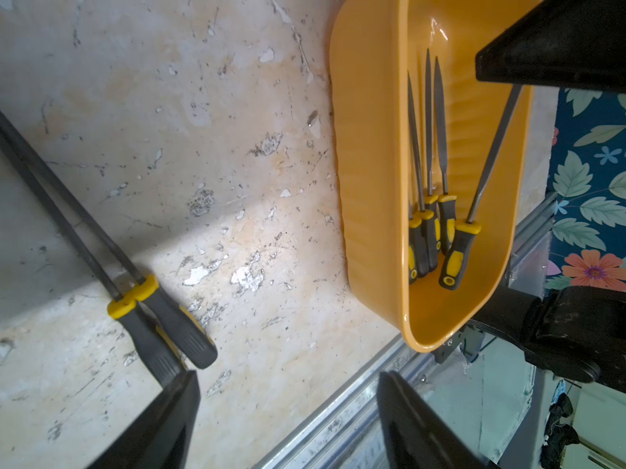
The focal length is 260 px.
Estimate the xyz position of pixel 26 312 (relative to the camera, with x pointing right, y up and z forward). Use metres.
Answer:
(-0.130, -0.033, 0.109)

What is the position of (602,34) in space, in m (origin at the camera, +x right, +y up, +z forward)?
(0.120, 0.078, 0.119)

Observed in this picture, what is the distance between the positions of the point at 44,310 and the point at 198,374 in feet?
0.29

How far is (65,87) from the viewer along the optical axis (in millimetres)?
104

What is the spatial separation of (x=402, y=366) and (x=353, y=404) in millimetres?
76

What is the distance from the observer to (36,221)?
4.14 inches

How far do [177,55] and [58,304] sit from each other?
0.13 metres

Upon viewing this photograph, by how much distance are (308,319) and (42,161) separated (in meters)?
0.18

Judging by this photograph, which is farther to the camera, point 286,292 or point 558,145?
point 558,145

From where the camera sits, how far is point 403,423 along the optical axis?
0.263 feet

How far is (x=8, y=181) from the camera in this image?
0.10m

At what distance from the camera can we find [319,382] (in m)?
0.24

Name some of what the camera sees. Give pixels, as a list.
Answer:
- file (494, 162)

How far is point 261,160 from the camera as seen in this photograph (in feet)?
0.54

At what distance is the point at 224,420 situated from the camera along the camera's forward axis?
18.4 cm

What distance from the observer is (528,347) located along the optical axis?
0.30 meters

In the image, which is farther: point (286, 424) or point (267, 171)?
point (286, 424)

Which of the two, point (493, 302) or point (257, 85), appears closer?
point (257, 85)
